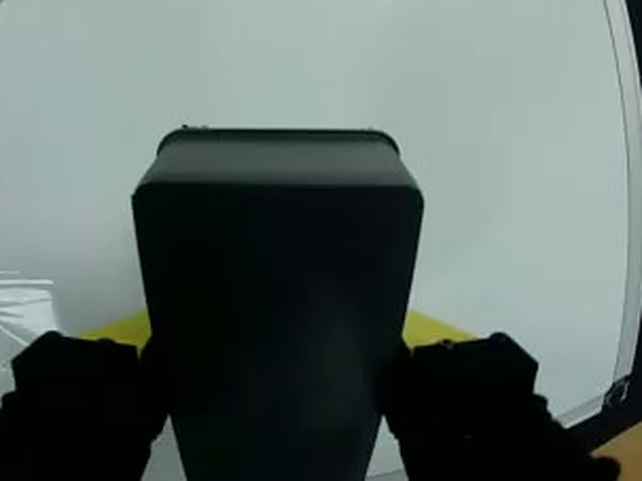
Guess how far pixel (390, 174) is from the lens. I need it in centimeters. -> 7.7
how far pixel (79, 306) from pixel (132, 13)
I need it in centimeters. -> 13.8
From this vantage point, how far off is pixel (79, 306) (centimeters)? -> 19.1
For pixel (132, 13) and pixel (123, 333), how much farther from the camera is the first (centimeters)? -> 6.3
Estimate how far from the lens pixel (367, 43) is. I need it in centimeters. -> 17.0
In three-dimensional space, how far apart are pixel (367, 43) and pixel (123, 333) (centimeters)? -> 14.3
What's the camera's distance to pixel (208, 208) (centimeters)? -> 7.2
